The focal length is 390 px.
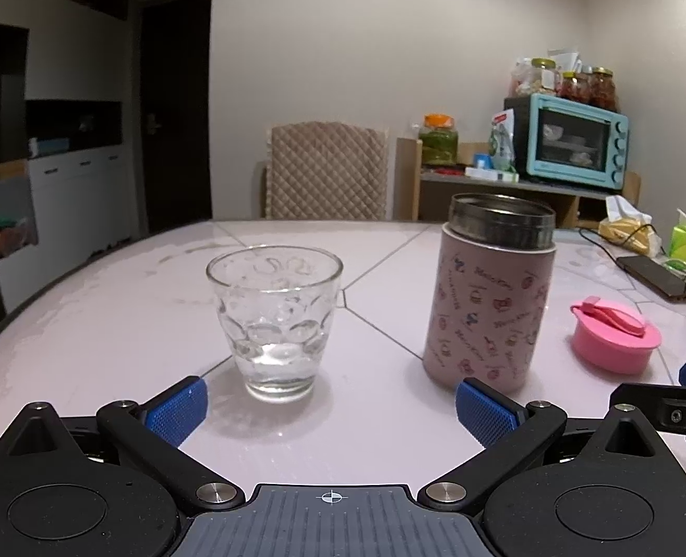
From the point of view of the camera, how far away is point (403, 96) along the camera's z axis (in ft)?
4.319

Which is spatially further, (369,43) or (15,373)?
(369,43)

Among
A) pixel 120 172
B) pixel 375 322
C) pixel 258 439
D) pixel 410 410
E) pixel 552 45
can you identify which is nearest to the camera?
pixel 258 439

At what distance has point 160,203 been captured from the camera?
8.845ft

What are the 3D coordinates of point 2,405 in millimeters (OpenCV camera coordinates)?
(-264, 99, 203)

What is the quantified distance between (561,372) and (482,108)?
1.313 m

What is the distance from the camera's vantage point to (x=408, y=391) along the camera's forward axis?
272 mm

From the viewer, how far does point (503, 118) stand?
1.189m

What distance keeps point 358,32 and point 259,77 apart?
40.7 cm

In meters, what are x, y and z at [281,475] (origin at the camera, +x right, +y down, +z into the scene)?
(-0.033, 0.110, 0.195)

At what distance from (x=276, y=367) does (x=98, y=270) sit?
1.272 feet

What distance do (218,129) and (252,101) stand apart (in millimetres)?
166

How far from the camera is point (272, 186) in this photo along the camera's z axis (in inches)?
50.51

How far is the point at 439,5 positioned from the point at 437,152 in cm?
60.6

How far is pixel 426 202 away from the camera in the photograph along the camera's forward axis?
1.394m

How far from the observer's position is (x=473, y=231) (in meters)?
0.240

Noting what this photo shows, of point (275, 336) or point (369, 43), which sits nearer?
point (275, 336)

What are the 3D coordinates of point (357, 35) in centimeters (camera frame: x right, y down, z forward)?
(6.1, -89.4, 123.1)

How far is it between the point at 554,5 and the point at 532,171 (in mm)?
827

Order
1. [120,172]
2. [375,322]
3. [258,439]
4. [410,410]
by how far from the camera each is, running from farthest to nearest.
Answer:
[120,172], [375,322], [410,410], [258,439]

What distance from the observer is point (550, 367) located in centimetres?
29.5

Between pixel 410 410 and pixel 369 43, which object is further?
pixel 369 43

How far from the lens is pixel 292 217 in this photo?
1.318 metres
